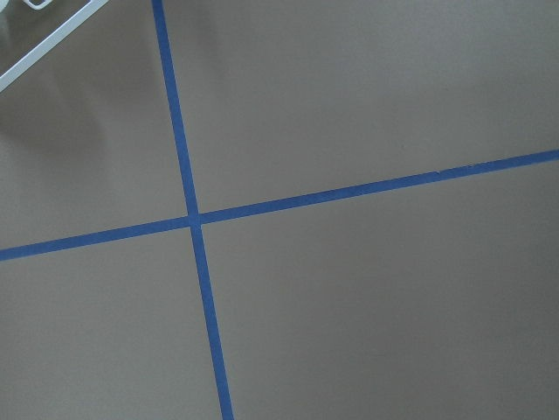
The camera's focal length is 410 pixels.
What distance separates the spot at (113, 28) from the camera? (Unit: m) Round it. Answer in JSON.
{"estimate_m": 0.37}
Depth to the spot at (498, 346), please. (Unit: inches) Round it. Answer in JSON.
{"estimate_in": 15}
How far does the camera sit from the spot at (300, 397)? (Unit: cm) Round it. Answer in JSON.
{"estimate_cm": 37}
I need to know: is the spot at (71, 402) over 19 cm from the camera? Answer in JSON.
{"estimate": true}
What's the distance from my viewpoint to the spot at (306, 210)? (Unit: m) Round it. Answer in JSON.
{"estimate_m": 0.37}
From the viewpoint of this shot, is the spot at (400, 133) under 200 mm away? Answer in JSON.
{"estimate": false}
